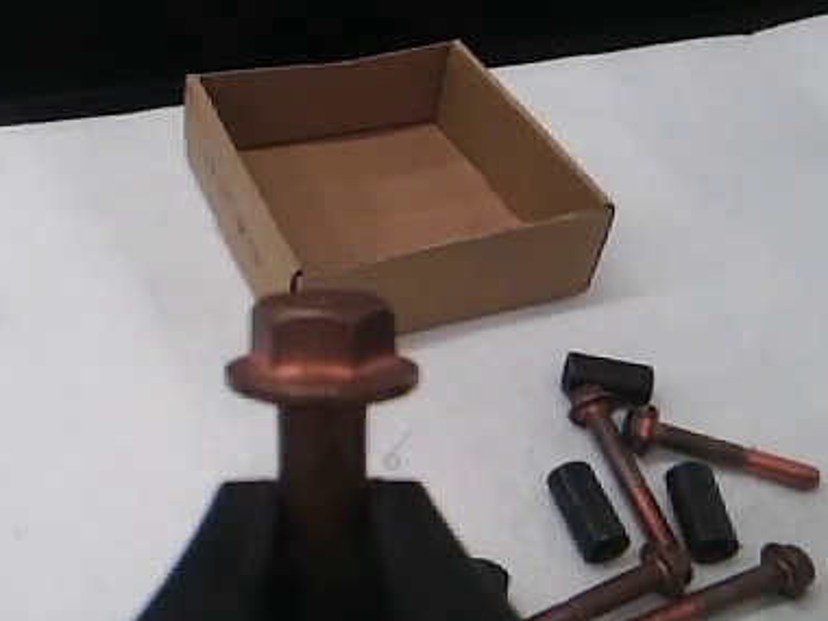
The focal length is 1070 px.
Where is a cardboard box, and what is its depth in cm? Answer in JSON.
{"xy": [391, 177], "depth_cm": 53.5}
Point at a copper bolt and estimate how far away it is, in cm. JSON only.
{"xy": [783, 574], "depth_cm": 37.2}
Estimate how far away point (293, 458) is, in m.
0.108
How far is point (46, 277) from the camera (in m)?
0.467
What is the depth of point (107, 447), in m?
0.401
